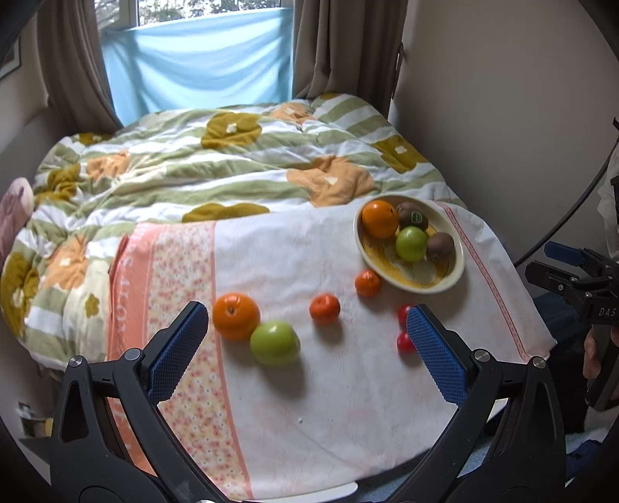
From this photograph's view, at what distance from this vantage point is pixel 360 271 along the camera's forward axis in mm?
343

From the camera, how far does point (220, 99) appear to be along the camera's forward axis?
120.1cm

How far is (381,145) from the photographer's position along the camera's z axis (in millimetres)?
933

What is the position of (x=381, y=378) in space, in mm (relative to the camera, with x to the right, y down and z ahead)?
(90, 176, 245)

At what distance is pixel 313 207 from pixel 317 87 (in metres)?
0.809

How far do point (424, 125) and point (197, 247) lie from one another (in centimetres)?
122.7

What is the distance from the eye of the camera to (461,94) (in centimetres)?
75.7

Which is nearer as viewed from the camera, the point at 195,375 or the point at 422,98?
the point at 195,375

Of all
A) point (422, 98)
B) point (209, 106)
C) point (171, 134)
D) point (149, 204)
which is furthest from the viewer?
point (209, 106)

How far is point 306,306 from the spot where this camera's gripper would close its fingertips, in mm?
182

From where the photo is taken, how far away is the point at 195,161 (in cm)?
74.5

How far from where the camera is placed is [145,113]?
1.087m

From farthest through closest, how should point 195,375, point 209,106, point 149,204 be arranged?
point 209,106
point 149,204
point 195,375

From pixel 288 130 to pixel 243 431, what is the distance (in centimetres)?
88.5

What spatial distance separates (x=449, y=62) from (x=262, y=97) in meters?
1.083

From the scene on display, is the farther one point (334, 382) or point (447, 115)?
point (447, 115)

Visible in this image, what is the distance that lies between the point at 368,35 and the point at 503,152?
929 mm

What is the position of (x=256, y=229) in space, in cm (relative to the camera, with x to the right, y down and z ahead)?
(-8.4, -1.2, 38.0)

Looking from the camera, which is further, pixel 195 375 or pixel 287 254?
pixel 287 254

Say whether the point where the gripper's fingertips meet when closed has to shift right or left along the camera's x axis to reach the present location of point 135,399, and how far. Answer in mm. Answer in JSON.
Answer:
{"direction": "left", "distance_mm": 49}

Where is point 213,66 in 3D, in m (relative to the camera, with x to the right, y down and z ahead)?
(-0.557, -0.991, 1.045)

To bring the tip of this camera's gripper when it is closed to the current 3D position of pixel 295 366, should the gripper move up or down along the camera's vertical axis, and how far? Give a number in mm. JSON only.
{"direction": "down", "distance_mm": 119}

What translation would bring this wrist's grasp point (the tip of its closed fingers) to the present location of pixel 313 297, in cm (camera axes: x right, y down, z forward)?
(0.7, 4.8, 18.2)

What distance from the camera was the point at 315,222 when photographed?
39.8 cm

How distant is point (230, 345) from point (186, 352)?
8.06 inches

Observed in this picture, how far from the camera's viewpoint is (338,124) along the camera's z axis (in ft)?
3.358

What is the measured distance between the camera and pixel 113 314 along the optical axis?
0.756ft
